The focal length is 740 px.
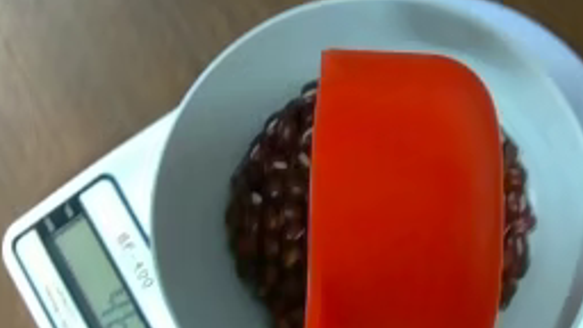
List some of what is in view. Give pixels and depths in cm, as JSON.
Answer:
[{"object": "orange-red scoop", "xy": [406, 219], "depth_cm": 9.8}, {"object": "white bowl", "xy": [572, 219], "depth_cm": 19.4}]

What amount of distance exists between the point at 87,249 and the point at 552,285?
17.2 centimetres

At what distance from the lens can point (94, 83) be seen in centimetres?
30.8

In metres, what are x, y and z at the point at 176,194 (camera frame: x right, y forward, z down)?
(-0.033, 0.217, 0.009)

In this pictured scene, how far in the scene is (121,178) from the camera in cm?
27.9

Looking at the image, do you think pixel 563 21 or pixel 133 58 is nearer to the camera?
pixel 563 21

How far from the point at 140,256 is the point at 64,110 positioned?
0.249 feet

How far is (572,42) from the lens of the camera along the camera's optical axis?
10.52 inches

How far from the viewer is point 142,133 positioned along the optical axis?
30.3cm

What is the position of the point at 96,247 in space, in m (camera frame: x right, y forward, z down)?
(-0.074, 0.283, 0.032)

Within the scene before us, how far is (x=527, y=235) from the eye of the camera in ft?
0.711

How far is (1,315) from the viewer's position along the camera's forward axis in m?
0.313

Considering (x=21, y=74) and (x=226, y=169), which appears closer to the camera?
(x=226, y=169)

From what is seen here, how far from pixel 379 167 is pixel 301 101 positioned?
5.54 inches

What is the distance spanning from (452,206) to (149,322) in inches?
7.86

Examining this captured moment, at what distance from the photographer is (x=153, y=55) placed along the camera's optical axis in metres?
0.303

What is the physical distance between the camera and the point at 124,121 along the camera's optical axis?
1.000 feet

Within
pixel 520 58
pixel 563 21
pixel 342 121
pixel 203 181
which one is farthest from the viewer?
pixel 563 21
